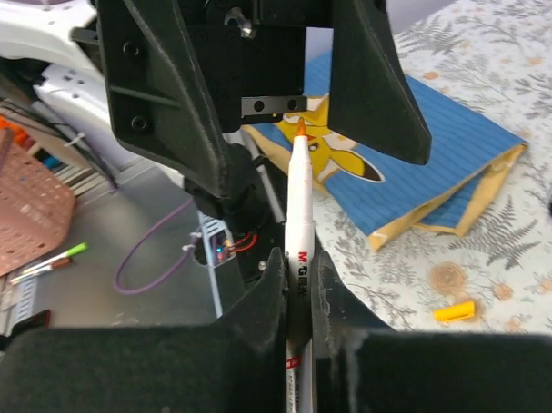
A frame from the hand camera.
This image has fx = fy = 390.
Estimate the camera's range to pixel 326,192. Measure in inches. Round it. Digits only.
22
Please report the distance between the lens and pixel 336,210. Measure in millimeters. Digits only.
544
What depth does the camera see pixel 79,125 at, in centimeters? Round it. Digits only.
73
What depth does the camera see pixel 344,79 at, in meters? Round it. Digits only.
0.19
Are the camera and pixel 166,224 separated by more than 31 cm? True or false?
true
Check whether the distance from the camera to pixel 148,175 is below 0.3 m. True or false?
false
